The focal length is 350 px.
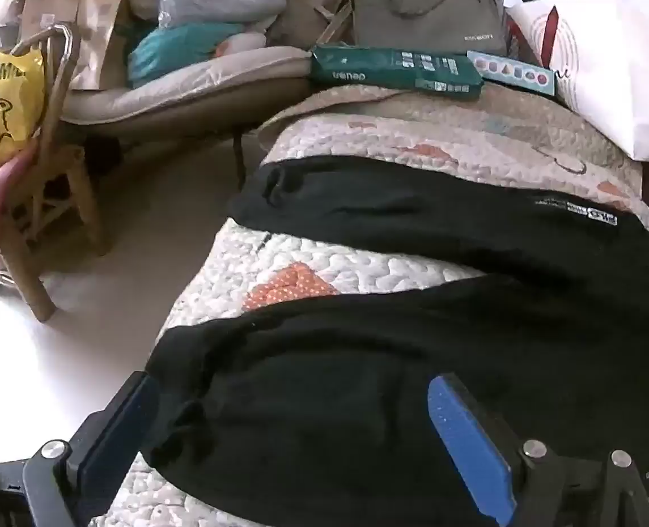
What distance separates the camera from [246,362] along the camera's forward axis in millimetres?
209

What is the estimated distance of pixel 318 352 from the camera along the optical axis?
213 mm

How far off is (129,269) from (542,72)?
107.8cm

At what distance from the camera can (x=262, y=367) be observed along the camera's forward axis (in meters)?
0.20

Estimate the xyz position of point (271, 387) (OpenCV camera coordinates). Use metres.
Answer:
(-0.031, 0.073, 0.194)

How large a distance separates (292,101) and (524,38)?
0.59 m

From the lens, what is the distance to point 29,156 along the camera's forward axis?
0.49 m

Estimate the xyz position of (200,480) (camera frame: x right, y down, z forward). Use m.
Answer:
(-0.062, 0.113, 0.147)

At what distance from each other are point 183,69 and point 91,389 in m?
0.63

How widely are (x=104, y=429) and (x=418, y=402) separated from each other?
0.17 meters

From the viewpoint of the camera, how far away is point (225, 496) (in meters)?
0.14

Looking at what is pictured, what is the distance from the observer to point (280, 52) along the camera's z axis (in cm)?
56.3

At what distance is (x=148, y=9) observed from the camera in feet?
2.00

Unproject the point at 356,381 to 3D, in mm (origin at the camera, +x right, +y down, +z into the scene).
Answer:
(20, 69, 198)

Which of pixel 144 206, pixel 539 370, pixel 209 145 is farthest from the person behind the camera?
pixel 209 145

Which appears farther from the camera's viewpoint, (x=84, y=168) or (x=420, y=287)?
(x=84, y=168)

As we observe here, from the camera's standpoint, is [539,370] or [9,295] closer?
[539,370]

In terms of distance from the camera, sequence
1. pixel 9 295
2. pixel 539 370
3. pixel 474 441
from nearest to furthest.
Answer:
1. pixel 474 441
2. pixel 539 370
3. pixel 9 295

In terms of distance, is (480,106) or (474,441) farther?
(480,106)

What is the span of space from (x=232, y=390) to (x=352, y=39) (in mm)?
906

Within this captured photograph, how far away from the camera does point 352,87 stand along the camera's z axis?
59.3cm

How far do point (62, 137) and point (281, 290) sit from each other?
72.1 centimetres

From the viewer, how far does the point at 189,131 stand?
0.62m
